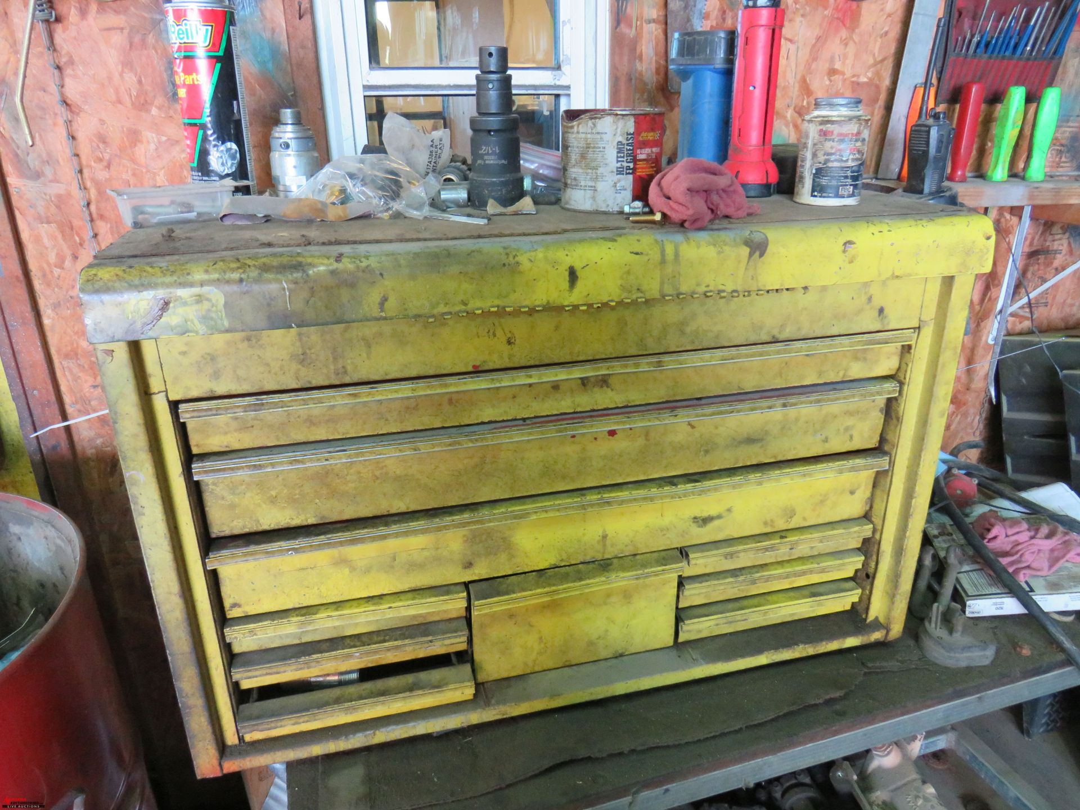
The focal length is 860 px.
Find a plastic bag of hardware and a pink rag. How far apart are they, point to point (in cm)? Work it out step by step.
Plastic bag of hardware: at (347, 193), depth: about 83.1 cm
Pink rag: at (699, 193), depth: about 76.0 cm
Gap in the image plane: about 32.7 cm
Depth gap = 83.1 - 76.0 = 7.1 cm
Distance = sqrt(gap in the image plane^2 + depth gap^2) = sqrt(32.7^2 + 7.1^2) = 33.5 cm
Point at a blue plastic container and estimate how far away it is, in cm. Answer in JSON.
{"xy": [704, 92], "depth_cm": 91.5}
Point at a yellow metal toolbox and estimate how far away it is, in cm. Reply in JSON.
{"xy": [521, 453], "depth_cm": 77.2}
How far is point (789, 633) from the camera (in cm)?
92.0
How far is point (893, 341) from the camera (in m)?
0.812
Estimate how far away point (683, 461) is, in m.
0.821
